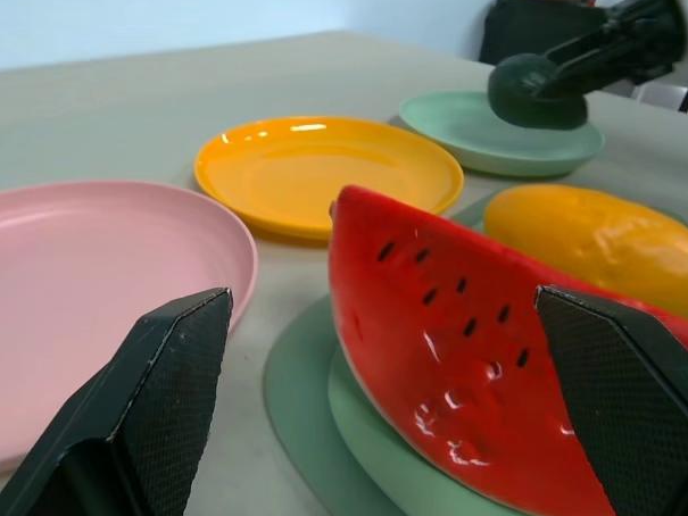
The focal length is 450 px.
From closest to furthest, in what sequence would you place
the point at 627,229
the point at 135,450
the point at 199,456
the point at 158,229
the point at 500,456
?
the point at 135,450 → the point at 199,456 → the point at 500,456 → the point at 627,229 → the point at 158,229

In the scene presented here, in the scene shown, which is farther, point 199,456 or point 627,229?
point 627,229

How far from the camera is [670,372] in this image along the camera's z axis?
2.46 inches

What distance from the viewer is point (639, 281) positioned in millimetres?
189

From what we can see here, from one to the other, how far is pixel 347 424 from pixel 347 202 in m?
0.081

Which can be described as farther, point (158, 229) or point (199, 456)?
point (158, 229)

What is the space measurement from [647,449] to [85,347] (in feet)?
0.672

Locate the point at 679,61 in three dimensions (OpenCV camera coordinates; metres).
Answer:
(0.224, -0.131, 0.297)

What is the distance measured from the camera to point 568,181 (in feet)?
1.203

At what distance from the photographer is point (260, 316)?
0.217 meters

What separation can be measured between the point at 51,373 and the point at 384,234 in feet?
0.488

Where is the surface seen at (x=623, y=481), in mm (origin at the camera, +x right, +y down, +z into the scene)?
(45, 36, 70)

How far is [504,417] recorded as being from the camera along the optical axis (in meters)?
0.136

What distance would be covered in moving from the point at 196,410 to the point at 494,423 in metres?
0.096

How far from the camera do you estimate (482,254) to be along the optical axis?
13.5cm

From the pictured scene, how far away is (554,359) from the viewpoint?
0.093 meters

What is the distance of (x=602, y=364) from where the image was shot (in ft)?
0.248

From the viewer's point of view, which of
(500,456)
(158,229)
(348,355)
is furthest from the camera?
(158,229)

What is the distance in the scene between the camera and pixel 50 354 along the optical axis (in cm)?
19.1

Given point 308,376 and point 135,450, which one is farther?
point 308,376

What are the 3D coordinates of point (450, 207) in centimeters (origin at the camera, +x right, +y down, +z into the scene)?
(7.6, -3.6, 31.9)

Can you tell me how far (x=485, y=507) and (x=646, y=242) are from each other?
131 mm

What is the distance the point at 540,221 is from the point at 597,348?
15.4 centimetres
